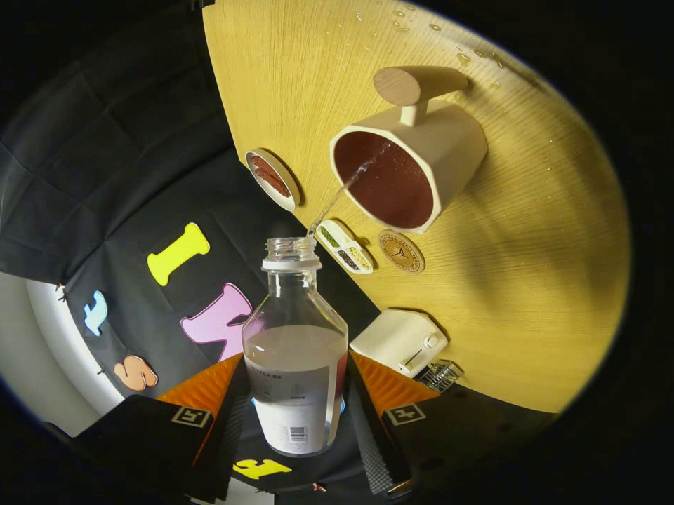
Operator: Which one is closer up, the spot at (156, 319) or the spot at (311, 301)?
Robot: the spot at (311, 301)
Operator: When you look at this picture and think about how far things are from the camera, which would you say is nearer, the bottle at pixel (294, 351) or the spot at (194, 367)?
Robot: the bottle at pixel (294, 351)
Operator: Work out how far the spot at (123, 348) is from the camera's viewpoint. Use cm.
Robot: 59.8cm
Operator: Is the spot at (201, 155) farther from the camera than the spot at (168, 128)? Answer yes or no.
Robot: yes
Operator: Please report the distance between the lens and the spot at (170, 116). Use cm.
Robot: 56.0cm
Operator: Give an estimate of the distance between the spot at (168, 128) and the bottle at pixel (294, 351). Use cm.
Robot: 102.4cm
